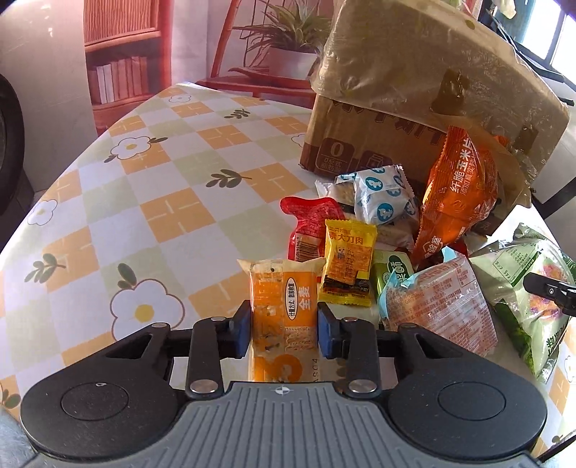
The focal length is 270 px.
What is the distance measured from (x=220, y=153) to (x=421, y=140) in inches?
8.89

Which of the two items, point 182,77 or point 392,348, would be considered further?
point 182,77

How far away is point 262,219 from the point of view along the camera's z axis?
0.24 metres

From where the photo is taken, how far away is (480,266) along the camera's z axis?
220mm

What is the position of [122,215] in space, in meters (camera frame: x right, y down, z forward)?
(-0.149, -0.027, 0.217)

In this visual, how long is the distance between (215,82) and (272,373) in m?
0.68

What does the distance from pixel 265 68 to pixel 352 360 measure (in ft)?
2.34

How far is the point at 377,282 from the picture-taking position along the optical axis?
0.659 feet

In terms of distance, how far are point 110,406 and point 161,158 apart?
28.9cm

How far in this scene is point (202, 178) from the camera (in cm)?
26.7

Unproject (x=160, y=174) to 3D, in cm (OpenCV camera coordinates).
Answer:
(-13.1, -7.5, 26.1)

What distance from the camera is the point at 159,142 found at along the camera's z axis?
0.30 meters

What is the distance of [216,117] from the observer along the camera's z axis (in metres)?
0.36

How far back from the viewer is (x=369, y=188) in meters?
0.22

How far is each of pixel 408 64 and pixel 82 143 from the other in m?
1.11

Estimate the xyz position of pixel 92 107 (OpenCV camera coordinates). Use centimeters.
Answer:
(-46.6, -33.4, 47.3)

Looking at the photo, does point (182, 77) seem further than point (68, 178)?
Yes

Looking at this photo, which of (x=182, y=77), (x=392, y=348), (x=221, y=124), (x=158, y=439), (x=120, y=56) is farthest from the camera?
(x=182, y=77)

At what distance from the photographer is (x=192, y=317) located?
0.571 ft

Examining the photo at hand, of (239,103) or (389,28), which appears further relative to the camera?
(239,103)

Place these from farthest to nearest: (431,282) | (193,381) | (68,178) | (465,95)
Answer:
(68,178), (465,95), (431,282), (193,381)

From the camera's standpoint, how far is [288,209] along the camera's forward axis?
223 millimetres

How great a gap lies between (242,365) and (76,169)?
298 mm
